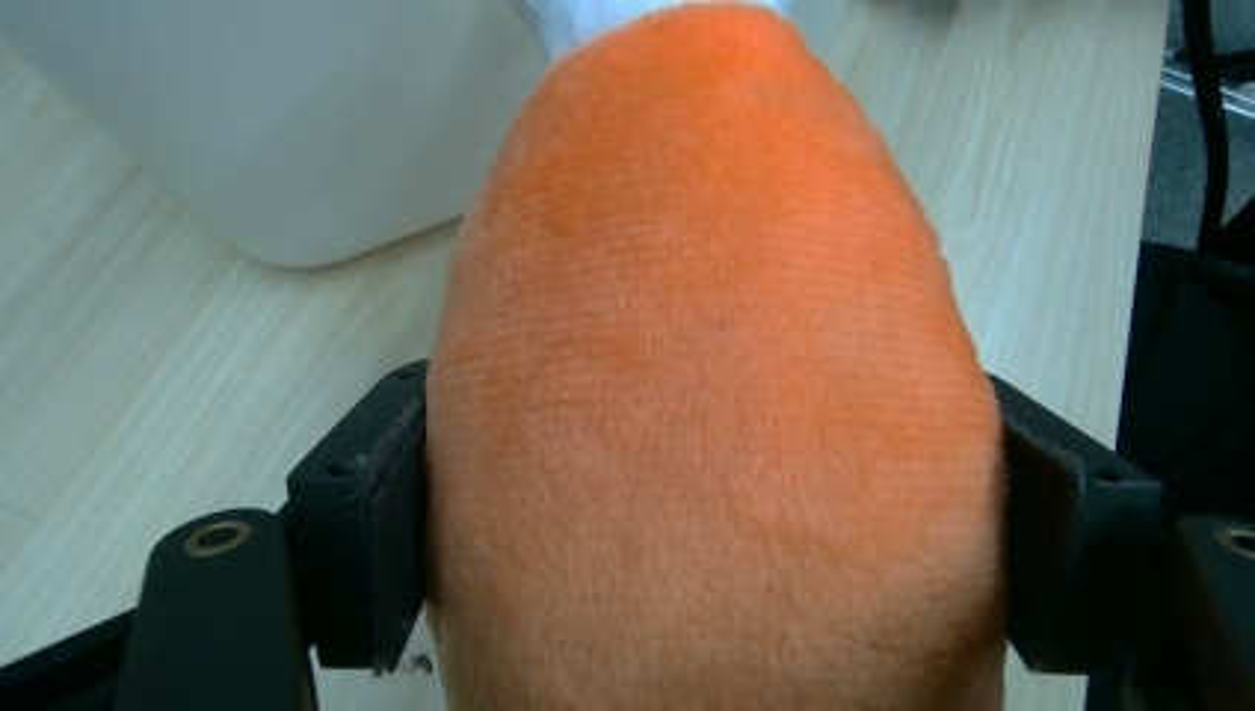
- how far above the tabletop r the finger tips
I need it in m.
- 0.107 m
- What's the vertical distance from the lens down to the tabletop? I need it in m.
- 0.215 m
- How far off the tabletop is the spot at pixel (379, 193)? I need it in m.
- 0.034 m
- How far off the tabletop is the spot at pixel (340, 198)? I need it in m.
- 0.037 m
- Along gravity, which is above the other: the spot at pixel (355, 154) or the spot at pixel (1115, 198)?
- The spot at pixel (355, 154)
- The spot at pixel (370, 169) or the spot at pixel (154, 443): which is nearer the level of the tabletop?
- The spot at pixel (154, 443)
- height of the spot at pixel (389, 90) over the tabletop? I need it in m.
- 0.071 m
